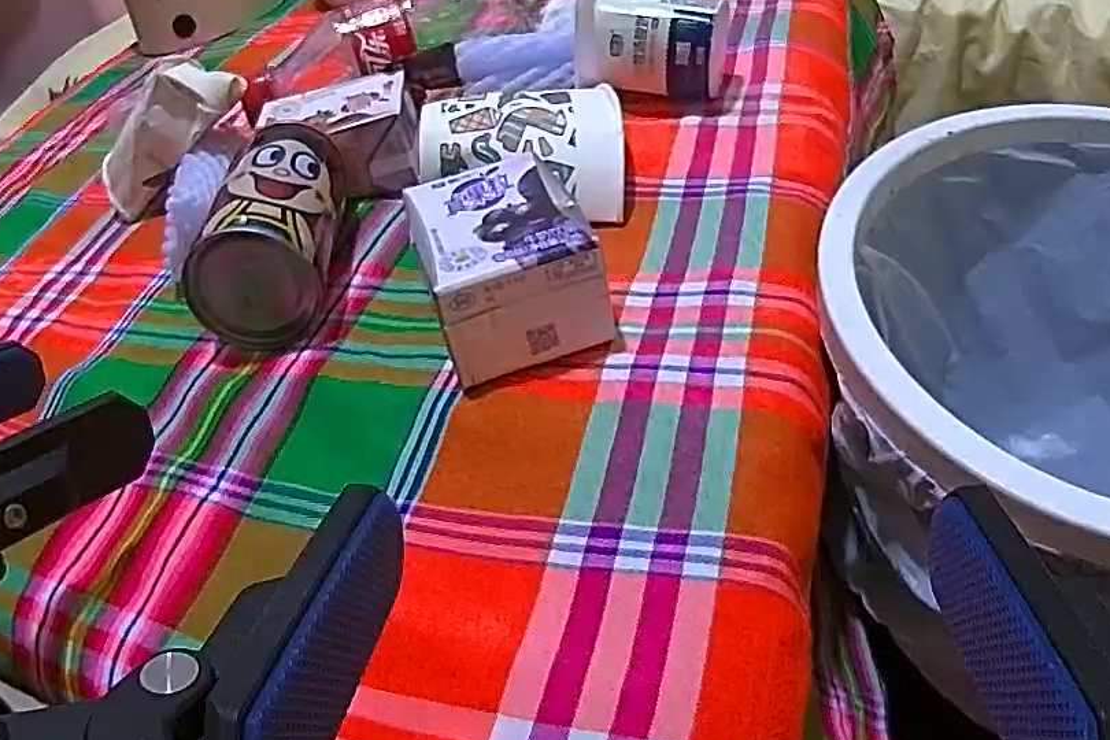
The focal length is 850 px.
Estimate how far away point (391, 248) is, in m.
0.316
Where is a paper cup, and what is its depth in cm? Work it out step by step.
Location: (577, 126)
Endpoints: (418, 154), (624, 154)
Apparent size = 624 - 418 = 206 px
True size ~ 7.8 cm
Depth = focal length * true size / apparent size = 850 * 7.8 / 206 = 32.2 cm
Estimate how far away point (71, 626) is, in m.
0.183
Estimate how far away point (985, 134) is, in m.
0.341
